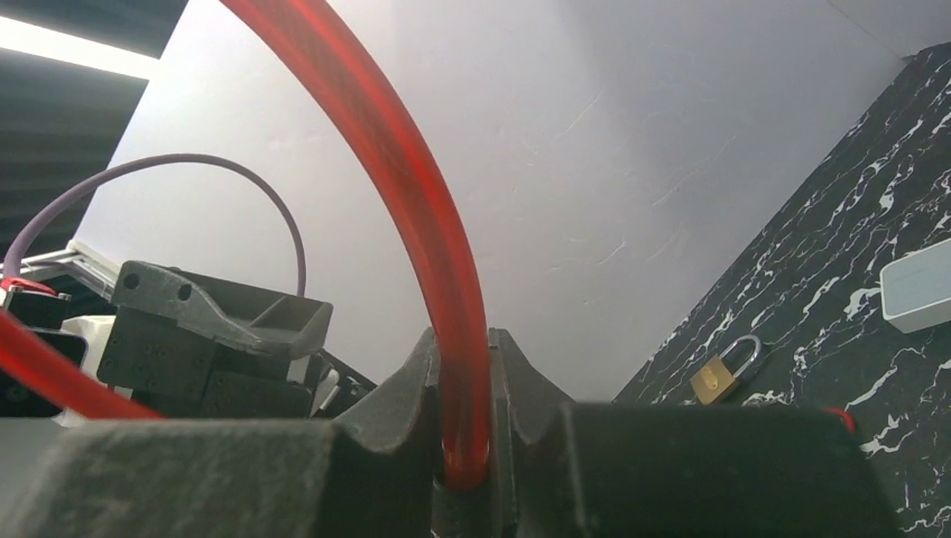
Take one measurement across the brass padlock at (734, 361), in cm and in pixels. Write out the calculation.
True size ≈ 10.4 cm
Opposite edges: (697, 399), (758, 337)
Size in the image = √((758 - 697)² + (399 - 337)²) = 87 px
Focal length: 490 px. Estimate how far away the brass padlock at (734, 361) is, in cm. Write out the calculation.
Distance = focal length · true size / size in the image = 490 · 10.4 / 87 = 58.6 cm
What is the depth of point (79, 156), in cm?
248.5
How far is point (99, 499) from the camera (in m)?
0.031
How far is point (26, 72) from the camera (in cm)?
205.7
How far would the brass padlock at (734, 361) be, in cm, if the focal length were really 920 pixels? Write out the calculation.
Distance = focal length · true size / size in the image = 920 · 10.4 / 87 = 110.0 cm
